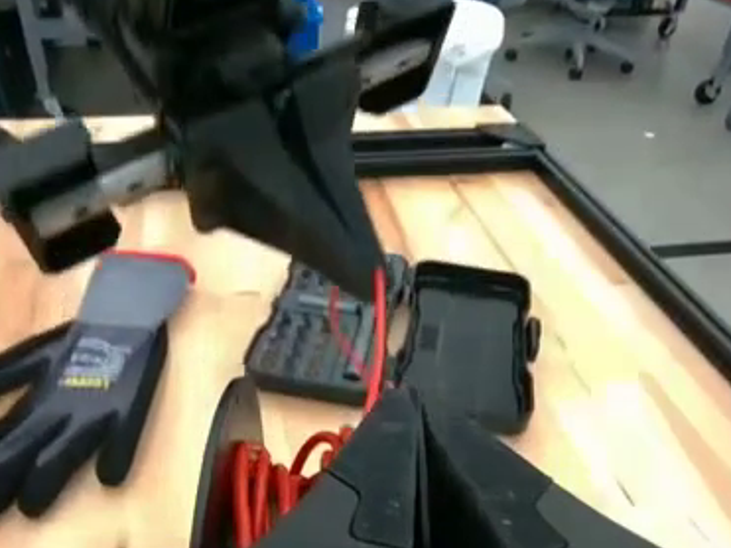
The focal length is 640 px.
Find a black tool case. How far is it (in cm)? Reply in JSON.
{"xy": [469, 347], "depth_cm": 45.7}
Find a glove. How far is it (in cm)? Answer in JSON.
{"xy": [85, 367], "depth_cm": 40.2}
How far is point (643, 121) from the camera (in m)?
2.91
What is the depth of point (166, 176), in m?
0.23
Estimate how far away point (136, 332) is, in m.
0.43
